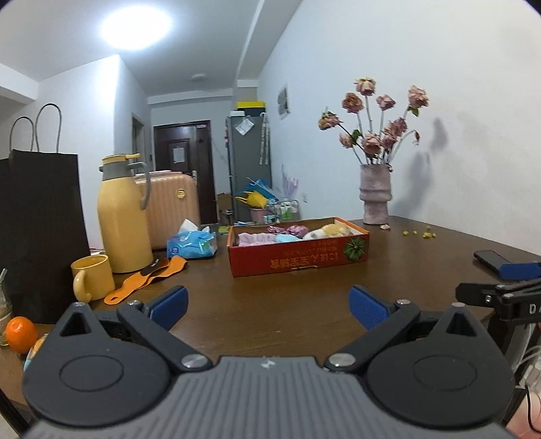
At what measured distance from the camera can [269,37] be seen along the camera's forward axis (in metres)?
2.317

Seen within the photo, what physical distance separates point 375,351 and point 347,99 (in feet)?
2.838

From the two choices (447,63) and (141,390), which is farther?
(447,63)

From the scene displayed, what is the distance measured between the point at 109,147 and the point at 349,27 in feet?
8.876

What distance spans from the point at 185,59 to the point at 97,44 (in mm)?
1348

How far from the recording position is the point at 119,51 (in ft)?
7.057

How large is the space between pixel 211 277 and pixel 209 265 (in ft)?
0.232

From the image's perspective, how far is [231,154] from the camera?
10.763 feet

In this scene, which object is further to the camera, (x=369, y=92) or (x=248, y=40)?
(x=248, y=40)

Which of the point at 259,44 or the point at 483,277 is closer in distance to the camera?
the point at 483,277

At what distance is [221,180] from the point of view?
4.944 meters

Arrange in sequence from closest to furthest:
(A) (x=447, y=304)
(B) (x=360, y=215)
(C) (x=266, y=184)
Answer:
(A) (x=447, y=304) < (B) (x=360, y=215) < (C) (x=266, y=184)

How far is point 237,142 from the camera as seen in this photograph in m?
3.258

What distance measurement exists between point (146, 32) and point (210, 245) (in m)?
2.842

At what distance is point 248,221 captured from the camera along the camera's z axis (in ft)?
11.364

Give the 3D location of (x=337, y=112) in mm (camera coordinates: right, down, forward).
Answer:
(448, -755, 1516)

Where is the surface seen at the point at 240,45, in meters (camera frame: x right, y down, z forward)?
(-0.388, -2.386, 2.701)

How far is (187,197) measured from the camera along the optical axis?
763mm

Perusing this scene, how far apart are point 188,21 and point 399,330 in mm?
3073

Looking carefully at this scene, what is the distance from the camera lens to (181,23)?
196.7cm

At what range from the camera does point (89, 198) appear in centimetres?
244.4

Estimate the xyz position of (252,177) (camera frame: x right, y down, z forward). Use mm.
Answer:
(-239, -665, 3392)

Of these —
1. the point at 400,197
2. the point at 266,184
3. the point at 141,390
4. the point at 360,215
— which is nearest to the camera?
the point at 141,390
